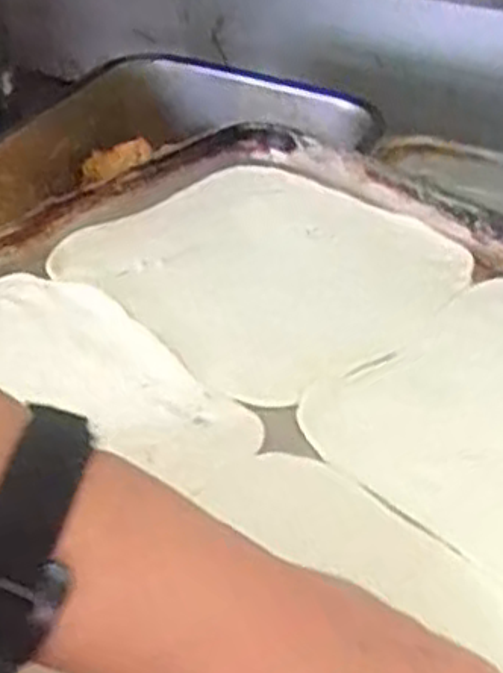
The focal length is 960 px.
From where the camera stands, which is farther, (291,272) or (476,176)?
(476,176)

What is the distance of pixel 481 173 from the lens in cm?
70.3

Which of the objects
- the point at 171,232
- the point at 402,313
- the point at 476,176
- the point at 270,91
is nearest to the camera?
the point at 402,313

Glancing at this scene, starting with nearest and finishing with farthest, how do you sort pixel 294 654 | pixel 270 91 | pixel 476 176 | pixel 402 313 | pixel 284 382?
pixel 294 654, pixel 284 382, pixel 402 313, pixel 476 176, pixel 270 91

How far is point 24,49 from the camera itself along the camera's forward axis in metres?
1.277

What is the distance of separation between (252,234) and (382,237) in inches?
3.06

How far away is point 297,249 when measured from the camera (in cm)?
57.2

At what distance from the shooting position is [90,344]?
49.0 centimetres

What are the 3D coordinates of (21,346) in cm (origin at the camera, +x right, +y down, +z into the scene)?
(-11.9, 0.5, 49.2)

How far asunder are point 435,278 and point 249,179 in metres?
0.154

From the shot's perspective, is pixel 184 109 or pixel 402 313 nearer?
pixel 402 313

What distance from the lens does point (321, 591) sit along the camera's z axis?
0.302 m

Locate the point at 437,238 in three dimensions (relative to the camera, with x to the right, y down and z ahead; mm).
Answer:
(110, -57, 584)

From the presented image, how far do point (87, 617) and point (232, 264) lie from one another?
333mm

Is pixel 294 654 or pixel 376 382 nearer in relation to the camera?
pixel 294 654

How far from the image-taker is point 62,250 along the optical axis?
57.0cm

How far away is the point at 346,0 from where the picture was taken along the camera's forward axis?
107.5cm

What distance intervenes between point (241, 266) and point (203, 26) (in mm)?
636

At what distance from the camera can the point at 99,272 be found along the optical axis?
0.545m

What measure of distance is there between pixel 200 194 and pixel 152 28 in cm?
77.3

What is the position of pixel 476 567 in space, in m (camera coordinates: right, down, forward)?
(0.092, 0.095, 0.394)

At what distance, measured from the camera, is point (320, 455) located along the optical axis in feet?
1.454

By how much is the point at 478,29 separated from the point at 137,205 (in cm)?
55.1
